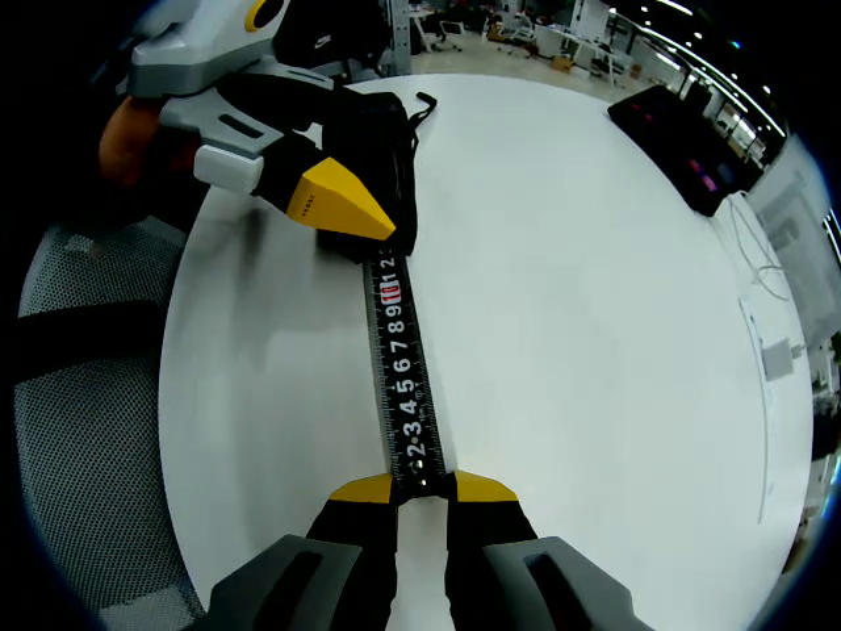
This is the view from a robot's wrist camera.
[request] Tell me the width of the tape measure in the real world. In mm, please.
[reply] 23
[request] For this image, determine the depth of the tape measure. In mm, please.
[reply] 120
